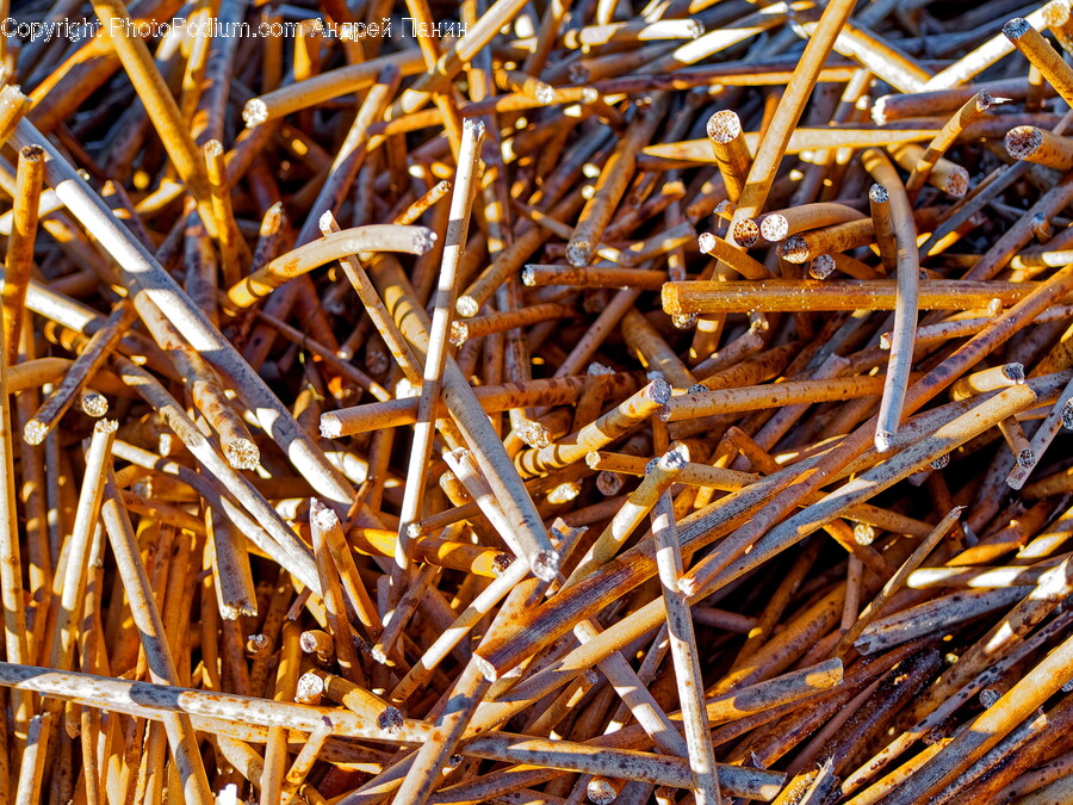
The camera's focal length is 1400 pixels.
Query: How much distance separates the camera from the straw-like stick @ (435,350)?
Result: Roughly 36.3 cm from the viewpoint.
